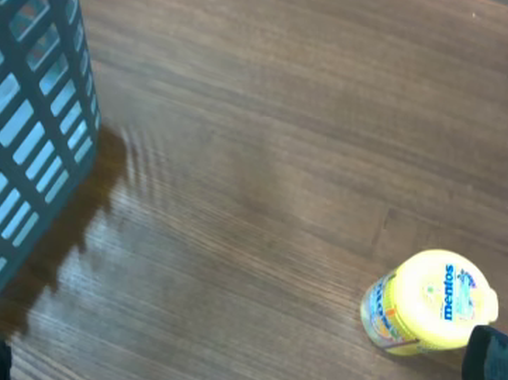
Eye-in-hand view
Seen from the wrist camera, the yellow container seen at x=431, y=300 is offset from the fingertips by 4.4 inches to the right.
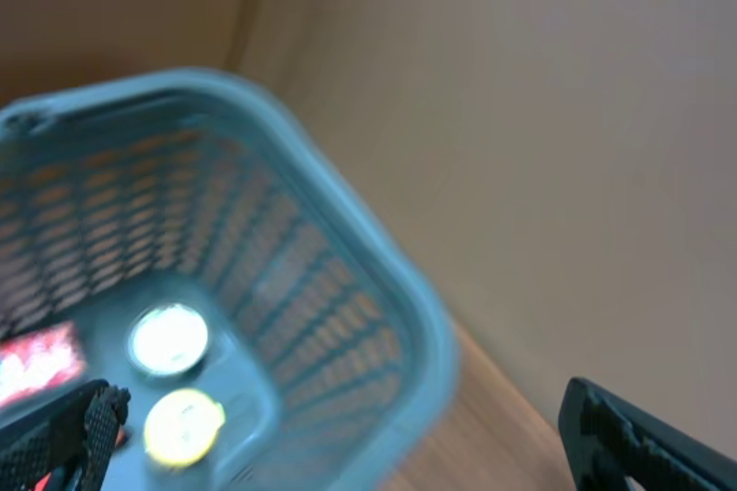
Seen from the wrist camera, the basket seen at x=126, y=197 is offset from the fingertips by 7.0 inches to the left.
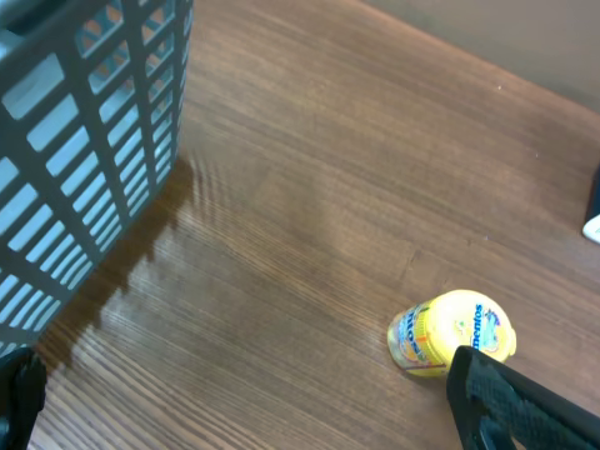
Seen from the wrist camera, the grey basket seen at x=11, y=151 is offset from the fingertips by 3.5 inches to the left.
